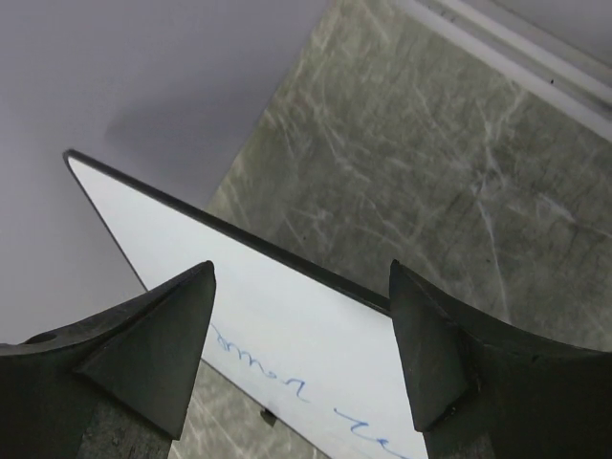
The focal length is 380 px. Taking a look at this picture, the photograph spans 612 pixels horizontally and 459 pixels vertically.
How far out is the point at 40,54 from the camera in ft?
0.861

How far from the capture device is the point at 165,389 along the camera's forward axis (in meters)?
0.102

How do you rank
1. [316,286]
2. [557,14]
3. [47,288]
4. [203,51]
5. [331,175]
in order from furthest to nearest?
1. [47,288]
2. [331,175]
3. [203,51]
4. [557,14]
5. [316,286]

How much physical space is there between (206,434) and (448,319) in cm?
53.7

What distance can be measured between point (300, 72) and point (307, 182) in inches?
4.85

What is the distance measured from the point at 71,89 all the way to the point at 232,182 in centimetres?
21.1

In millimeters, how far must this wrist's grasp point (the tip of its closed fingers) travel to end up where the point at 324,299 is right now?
40

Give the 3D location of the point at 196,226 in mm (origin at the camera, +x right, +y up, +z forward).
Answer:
(-70, 1, 226)

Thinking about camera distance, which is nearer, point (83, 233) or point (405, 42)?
point (405, 42)

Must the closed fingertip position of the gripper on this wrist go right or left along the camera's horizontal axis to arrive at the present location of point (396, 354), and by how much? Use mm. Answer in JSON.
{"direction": "right", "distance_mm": 44}

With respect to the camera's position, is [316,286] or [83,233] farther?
[83,233]

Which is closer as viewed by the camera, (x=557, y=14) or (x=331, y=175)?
(x=557, y=14)

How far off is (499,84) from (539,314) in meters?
0.193

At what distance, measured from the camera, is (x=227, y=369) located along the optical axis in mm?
428

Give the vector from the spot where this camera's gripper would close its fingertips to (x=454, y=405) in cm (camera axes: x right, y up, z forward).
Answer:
(3.5, -1.9, -7.1)

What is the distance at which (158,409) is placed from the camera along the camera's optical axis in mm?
97

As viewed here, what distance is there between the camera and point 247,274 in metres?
0.224

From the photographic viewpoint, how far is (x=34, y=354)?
0.061 m

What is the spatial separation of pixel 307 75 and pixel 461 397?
1.299 feet

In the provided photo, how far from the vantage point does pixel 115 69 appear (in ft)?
0.993

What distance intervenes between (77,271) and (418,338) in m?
0.453

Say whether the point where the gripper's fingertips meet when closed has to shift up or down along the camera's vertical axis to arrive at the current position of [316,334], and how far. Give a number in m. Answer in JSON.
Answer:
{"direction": "down", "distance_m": 0.043}

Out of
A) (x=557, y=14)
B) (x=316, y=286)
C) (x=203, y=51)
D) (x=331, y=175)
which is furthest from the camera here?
(x=331, y=175)

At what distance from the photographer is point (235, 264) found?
225mm

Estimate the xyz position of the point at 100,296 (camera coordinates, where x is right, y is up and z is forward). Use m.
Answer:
(-0.285, -0.093, 0.499)

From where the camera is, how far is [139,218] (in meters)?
0.285

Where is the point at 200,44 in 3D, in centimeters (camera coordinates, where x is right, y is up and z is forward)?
(-10.2, 16.5, 33.5)
